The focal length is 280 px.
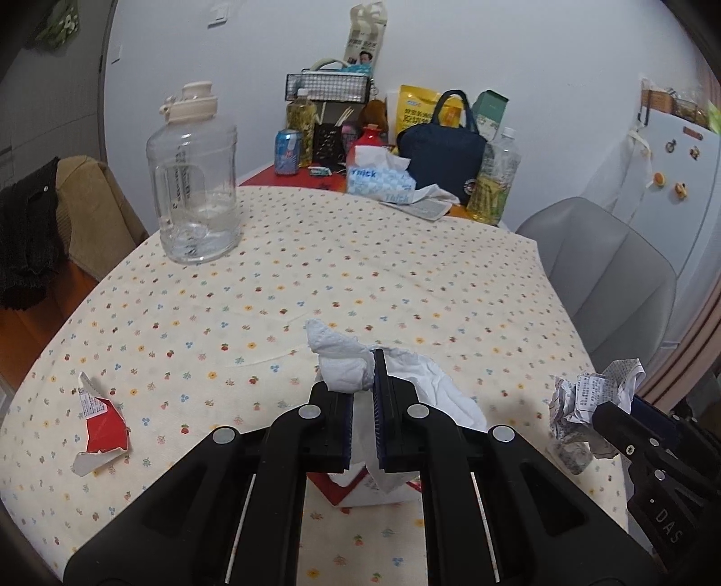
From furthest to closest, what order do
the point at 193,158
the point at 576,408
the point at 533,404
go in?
1. the point at 193,158
2. the point at 533,404
3. the point at 576,408

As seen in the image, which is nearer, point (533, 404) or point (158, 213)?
point (533, 404)

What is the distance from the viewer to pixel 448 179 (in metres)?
0.61

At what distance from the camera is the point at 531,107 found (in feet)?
2.30

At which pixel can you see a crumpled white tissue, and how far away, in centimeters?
(347, 360), 9.9 centimeters

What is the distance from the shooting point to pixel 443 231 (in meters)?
0.49

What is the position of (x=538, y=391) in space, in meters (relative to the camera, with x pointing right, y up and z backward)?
(0.186, -0.108, -0.231)

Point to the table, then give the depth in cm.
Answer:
[360,270], 35.1 cm

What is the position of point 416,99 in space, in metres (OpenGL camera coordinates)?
(0.161, 0.540, -0.649)

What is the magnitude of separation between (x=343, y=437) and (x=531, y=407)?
9.43 inches

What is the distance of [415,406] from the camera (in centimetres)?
7.8

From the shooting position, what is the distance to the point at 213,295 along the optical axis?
277mm

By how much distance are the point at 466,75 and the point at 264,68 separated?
711 mm

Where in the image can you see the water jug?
[194, 180]

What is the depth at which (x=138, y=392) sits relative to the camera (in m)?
0.17

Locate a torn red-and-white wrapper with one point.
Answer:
(102, 428)

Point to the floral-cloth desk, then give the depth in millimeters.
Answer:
(405,270), 369 millimeters

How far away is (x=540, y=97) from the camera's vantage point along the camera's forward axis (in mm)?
665

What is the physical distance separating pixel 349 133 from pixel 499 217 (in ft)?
1.70

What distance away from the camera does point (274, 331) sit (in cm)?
25.4

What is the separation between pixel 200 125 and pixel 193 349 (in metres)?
0.24

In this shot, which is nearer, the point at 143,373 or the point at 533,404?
the point at 143,373
